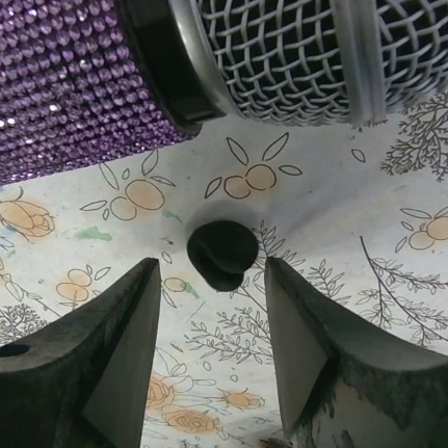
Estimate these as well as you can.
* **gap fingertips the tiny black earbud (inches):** 0.4
